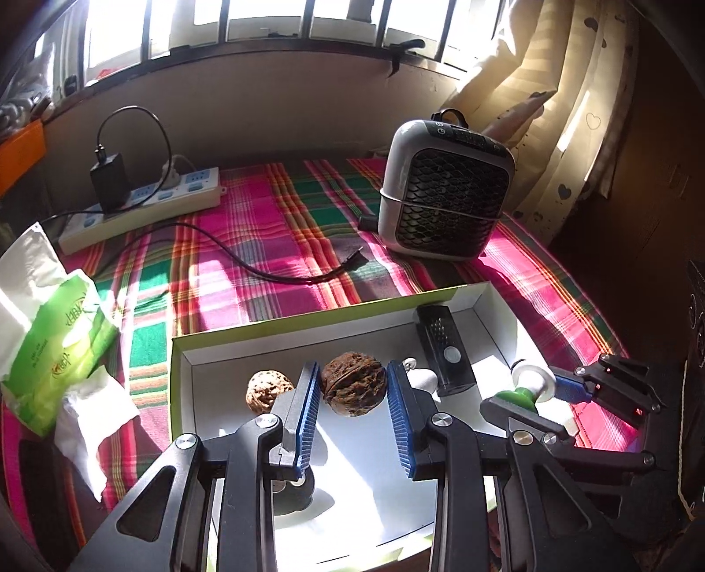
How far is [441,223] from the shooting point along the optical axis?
22.8 centimetres

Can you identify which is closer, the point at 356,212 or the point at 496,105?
the point at 356,212

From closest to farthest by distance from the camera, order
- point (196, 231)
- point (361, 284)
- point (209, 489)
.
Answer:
point (209, 489)
point (361, 284)
point (196, 231)

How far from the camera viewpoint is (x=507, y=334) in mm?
192

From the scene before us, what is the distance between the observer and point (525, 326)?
0.228 metres

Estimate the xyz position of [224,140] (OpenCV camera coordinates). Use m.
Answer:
(-0.215, -0.270, 0.367)

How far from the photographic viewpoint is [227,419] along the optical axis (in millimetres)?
142

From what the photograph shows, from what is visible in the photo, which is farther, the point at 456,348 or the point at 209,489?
the point at 456,348

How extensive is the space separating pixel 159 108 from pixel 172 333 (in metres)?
0.390

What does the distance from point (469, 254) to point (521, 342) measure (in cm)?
10.6

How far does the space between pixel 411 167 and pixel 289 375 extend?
0.591 feet

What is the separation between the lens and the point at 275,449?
7.0 cm

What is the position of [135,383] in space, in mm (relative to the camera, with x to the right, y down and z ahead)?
(-155, 60, 142)

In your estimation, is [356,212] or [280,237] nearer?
[280,237]

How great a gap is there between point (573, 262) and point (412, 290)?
89.6 centimetres

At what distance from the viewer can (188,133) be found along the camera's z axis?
0.327m

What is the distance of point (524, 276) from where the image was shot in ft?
0.925

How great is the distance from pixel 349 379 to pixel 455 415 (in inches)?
4.04

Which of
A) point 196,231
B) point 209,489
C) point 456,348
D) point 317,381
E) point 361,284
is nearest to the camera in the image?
point 209,489

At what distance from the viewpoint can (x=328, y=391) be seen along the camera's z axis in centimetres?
10.8

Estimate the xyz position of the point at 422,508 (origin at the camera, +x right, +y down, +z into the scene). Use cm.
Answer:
(4.2, 12.4, 12.2)

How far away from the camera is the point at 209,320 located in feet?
0.612

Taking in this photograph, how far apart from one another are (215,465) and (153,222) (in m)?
0.314
